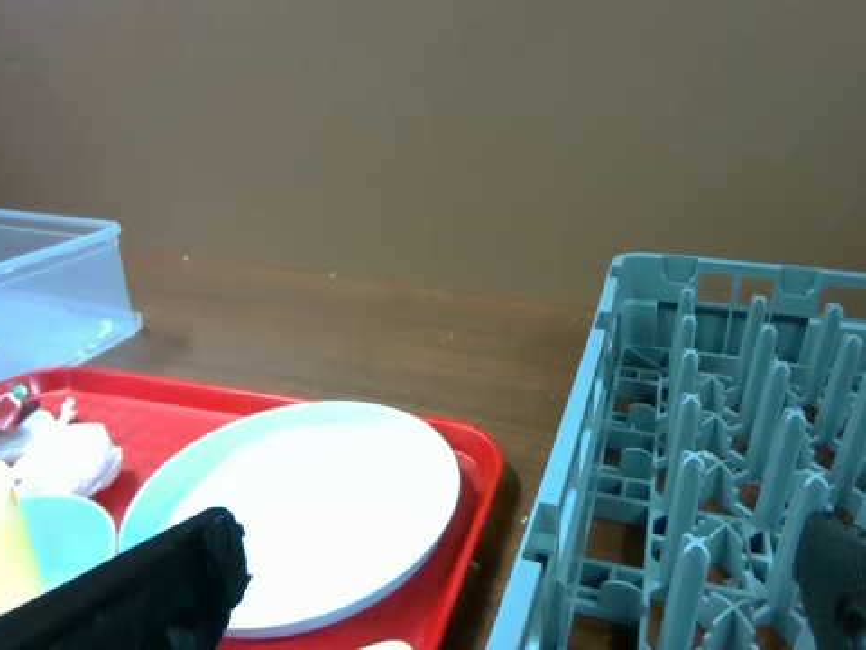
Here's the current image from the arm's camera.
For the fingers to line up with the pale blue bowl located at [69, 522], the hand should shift twenty-three centimetres to the left.
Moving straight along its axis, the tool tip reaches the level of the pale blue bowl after fifteen centimetres.
